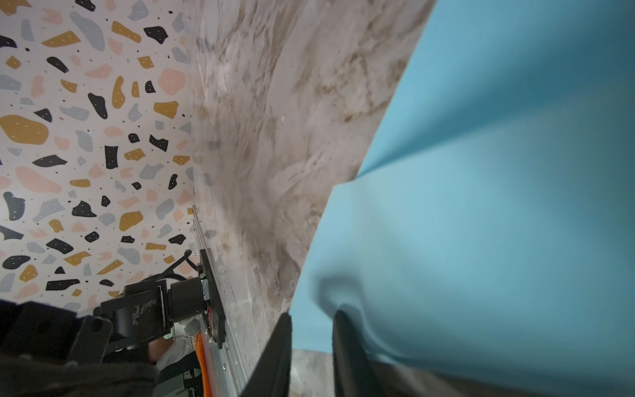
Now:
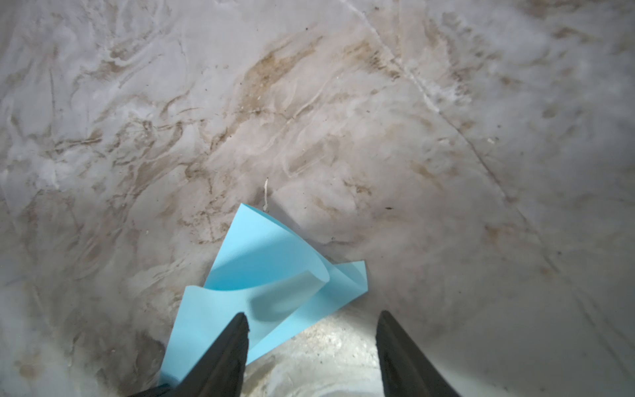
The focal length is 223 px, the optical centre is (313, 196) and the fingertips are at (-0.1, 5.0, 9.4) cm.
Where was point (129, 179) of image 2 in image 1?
[266, 51]
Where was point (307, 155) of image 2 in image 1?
out of view
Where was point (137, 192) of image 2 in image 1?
[273, 64]
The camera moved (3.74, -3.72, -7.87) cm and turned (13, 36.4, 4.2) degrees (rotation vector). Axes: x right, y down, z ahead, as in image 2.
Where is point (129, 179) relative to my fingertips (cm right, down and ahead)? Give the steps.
In image 1: (266, 51)
Lens distortion: small
Corrected for the turn = (266, 51) rotated by (-13, -36.4, -4.2) degrees = (73, 81)
Shift in y = 81 - 179 = -98 px
Pixels from centre = 81 - 196 = -115 px
Depth = (focal length * move down - pixels from centre * move ahead) / shift = (223 * (-3.72) - (-115) * (-7.87)) / (-98) = (-829.56 - 905.05) / (-98) = -1734.61 / (-98) = 17.7 cm
Right of the camera = (x - centre x) * depth / focal length = (129 - 313) * 17.7 / 223 = -14.6 cm
Down from the camera = (y - centre y) * depth / focal length = (179 - 196) * 17.7 / 223 = -1.3 cm
From the fingertips = (right, down, depth) - fingertips = (-14.6, -1.3, 17.7) - (-0.1, 5.0, 9.4) = (-14.5, -6.3, 8.3) cm
Would the fingertips close on that exact spot? no
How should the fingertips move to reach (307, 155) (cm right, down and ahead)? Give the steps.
In image 1: out of view, so can't triangulate
Estimated depth ≈ 13.2 cm
Right of the camera ≈ -0.4 cm
Down from the camera ≈ -2.2 cm
From the fingertips = (right, down, depth) - fingertips = (-0.4, -2.2, 13.2) - (-0.1, 5.0, 9.4) = (-0.3, -7.2, 3.8) cm
Would the fingertips close on that exact spot? no
